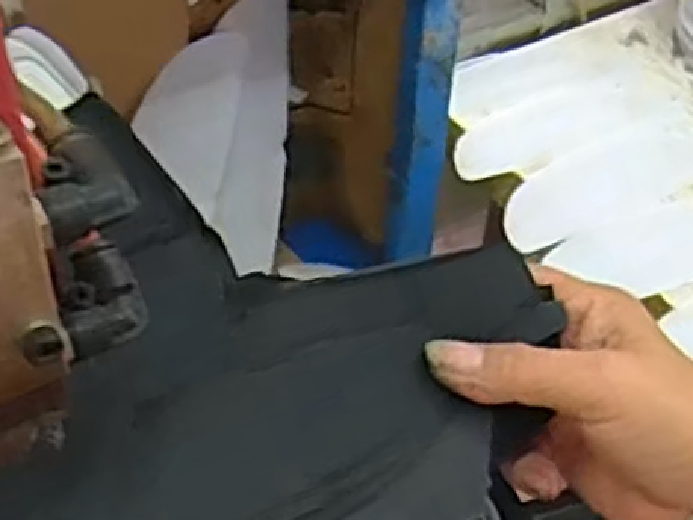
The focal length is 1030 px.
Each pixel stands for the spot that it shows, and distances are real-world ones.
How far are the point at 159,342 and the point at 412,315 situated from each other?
0.087 m

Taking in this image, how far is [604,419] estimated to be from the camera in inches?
13.03

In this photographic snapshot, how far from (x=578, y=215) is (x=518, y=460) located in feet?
1.098

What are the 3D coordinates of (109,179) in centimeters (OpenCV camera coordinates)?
(-5.4, -1.8, 24.3)

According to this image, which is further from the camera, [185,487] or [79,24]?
[79,24]

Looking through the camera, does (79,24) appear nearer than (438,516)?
No

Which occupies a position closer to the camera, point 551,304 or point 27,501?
point 27,501

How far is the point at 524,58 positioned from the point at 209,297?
52.1 centimetres

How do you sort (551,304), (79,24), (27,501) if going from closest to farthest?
(27,501)
(551,304)
(79,24)

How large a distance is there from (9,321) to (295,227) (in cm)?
56.1

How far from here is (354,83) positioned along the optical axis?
68.2 centimetres

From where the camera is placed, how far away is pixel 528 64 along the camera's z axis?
0.807 metres

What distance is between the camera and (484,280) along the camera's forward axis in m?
0.367

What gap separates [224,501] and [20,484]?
0.062m

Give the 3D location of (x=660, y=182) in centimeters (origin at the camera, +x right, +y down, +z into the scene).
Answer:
(22.1, -5.5, 71.1)

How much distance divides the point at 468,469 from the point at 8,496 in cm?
14.6

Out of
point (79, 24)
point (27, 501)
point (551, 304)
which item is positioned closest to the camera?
point (27, 501)

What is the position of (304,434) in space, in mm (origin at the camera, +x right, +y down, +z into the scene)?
(-14, 59, 346)

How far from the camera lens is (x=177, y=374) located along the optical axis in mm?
345

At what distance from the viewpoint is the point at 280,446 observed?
34.4 cm

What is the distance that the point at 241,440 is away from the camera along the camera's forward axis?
34.2 cm

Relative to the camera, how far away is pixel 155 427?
1.108 ft

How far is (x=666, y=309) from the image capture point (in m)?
0.627
